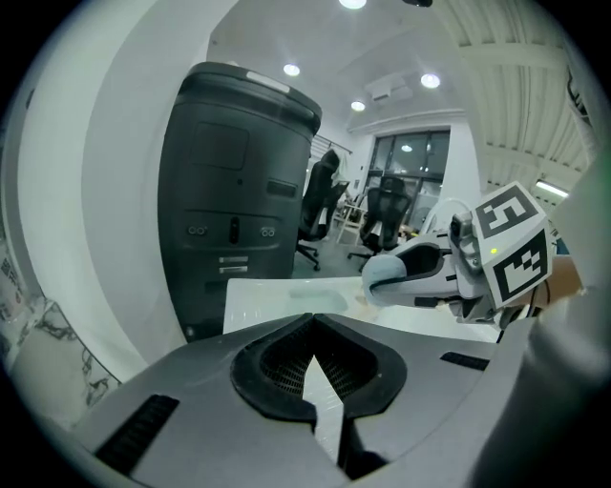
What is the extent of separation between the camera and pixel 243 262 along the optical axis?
485mm

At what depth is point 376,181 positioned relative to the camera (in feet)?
18.684

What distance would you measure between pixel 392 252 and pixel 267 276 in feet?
1.629

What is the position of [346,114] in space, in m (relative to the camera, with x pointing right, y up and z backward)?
(1.542, 5.534, -4.940)

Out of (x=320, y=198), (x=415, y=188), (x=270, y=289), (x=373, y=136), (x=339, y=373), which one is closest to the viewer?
(x=339, y=373)

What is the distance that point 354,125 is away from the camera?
5.389 meters

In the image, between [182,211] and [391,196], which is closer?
[182,211]

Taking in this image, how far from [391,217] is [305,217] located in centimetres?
96.2

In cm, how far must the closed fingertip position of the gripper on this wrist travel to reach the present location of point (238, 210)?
41.4

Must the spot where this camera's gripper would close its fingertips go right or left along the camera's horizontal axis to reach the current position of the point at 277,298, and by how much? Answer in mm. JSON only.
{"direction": "left", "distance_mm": 75}

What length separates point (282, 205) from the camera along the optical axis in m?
0.504

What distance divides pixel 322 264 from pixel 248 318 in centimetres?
150.8

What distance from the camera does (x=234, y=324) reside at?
0.627 ft

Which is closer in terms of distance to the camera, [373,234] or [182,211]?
[182,211]

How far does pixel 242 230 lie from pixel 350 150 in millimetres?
7652

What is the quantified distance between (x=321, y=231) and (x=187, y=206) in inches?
45.50

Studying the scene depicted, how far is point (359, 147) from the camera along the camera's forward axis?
5.960 m

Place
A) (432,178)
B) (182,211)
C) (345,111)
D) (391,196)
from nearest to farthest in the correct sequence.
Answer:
(182,211)
(391,196)
(432,178)
(345,111)

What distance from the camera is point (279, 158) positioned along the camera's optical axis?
0.432m

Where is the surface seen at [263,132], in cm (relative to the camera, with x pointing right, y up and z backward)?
(-14.5, 33.5, -36.7)

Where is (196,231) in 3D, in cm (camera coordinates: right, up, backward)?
(-34.1, 3.3, -36.5)

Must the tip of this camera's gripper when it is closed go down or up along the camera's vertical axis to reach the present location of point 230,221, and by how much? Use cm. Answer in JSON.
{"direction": "up", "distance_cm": 11.8}

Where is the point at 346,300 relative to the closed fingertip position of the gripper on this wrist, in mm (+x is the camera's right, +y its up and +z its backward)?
(79, -89, -221)

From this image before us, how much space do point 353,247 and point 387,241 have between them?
1.117 metres

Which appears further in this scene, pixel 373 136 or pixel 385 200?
pixel 373 136

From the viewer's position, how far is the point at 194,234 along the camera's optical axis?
0.364 metres

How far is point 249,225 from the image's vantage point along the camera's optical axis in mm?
455
